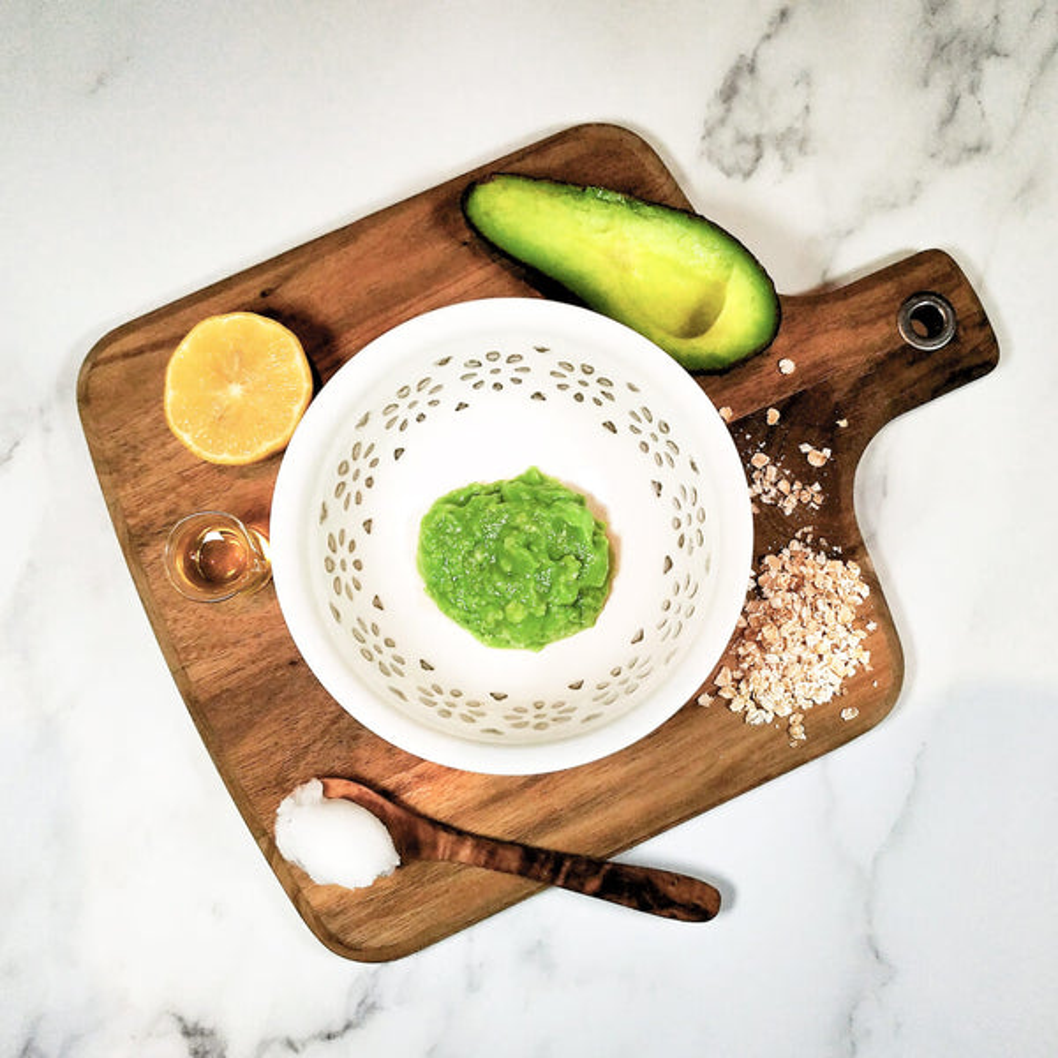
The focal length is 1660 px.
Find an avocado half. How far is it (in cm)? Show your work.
Location: (635, 265)
Edge pixels: (469, 187), (776, 328)
Apparent size = √((776 − 469)² + (328 − 187)²) = 338 px
Actual size ≈ 12.7 cm
Depth = focal length × actual size / apparent size = 1660 × 12.7 / 338 = 62.4 cm
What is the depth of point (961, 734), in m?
0.715
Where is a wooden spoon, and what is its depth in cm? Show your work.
Location: (536, 859)
Edge pixels: (325, 796), (716, 908)
Apparent size = √((716 − 325)² + (908 − 796)²) = 407 px
Actual size ≈ 15.8 cm
Depth = focal length × actual size / apparent size = 1660 × 15.8 / 407 = 64.4 cm
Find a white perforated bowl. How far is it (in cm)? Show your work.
Location: (498, 432)
Edge pixels: (272, 559), (748, 503)
Apparent size = √((748 − 272)² + (559 − 503)²) = 479 px
Actual size ≈ 18.3 cm
Depth = focal length × actual size / apparent size = 1660 × 18.3 / 479 = 63.4 cm
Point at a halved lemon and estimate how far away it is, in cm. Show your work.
Location: (237, 388)
Edge pixels: (201, 457), (272, 320)
Apparent size = √((272 − 201)² + (457 − 320)²) = 154 px
Actual size ≈ 6.0 cm
Depth = focal length × actual size / apparent size = 1660 × 6.0 / 154 = 64.7 cm
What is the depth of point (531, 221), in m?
0.632
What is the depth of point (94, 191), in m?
0.733
